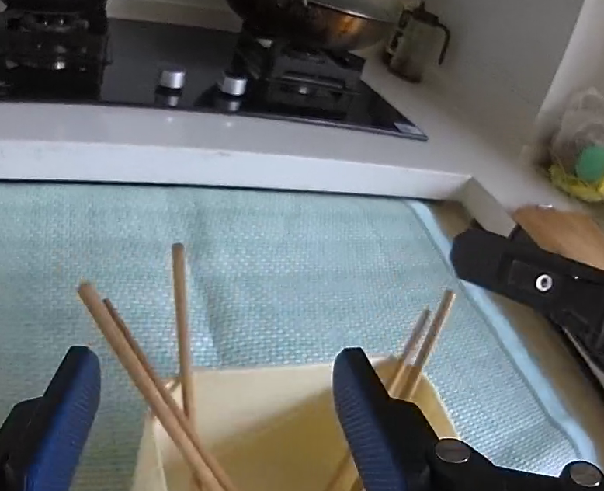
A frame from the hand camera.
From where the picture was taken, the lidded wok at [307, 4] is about 24.7 in away.
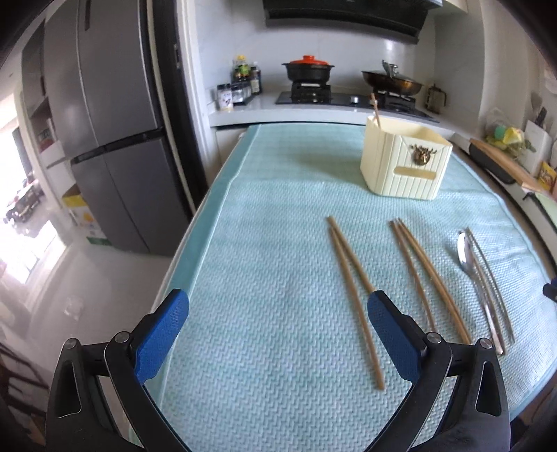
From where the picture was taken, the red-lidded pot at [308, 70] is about 29.3 in away.
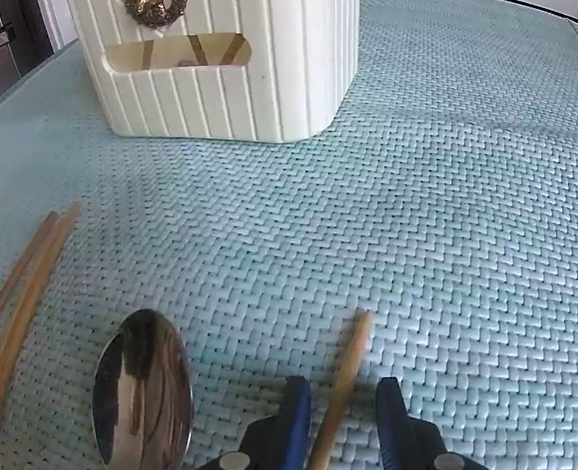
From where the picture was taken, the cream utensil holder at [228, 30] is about 6.6 in away.
